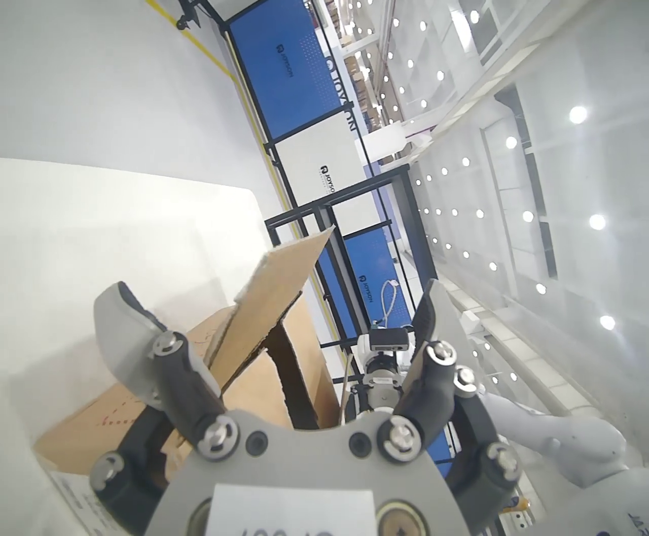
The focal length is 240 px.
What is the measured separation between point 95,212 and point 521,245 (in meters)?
5.67

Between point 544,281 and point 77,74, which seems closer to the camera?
point 77,74

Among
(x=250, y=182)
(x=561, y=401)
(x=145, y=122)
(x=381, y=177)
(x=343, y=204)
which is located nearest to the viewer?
(x=381, y=177)

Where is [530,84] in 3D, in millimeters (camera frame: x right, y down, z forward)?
(3382, -2878, 3366)

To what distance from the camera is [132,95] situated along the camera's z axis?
1203mm

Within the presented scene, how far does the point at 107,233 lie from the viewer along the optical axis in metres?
0.28

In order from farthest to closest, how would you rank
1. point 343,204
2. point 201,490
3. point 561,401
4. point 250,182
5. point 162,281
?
point 561,401 > point 343,204 > point 250,182 > point 162,281 > point 201,490

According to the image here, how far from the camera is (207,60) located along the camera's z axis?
2.14 meters

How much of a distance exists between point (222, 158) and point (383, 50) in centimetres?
454.9

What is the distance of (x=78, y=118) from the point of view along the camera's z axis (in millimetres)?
900

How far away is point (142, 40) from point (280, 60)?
1717mm

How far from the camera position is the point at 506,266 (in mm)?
4577

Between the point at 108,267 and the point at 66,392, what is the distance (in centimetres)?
13.4

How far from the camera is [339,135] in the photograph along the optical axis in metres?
2.75

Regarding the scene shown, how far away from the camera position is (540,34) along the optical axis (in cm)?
259.4

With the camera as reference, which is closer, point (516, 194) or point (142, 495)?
point (142, 495)

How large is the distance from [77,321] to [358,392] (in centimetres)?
40.5

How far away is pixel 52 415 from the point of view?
0.19 m

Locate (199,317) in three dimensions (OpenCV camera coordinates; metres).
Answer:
(-0.178, 0.072, 0.386)

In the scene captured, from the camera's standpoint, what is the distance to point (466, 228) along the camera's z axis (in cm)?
523.8

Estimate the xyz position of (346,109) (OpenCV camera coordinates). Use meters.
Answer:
(0.405, -1.811, 2.647)

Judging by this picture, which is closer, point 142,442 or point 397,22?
point 142,442

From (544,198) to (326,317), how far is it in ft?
13.14
